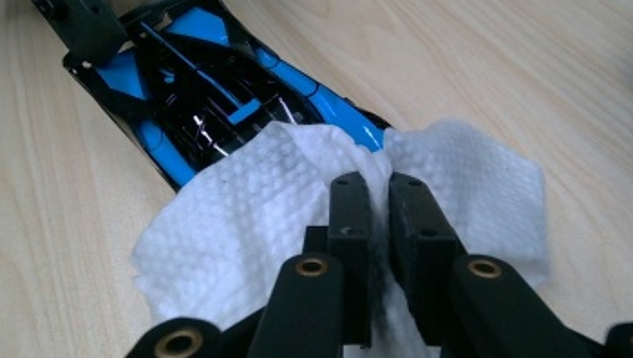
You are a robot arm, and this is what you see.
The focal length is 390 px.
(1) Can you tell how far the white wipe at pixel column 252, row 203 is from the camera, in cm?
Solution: Roughly 9.4 cm.
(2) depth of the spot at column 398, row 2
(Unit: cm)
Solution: Roughly 20.5 cm.
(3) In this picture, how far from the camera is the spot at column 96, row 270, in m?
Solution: Roughly 0.143 m.
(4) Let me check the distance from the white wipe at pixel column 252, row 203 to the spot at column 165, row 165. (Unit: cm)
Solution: Roughly 6.2 cm.
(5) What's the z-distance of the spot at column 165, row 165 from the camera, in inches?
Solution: Roughly 5.6 in.
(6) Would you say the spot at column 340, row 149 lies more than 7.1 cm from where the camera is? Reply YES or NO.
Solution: YES.
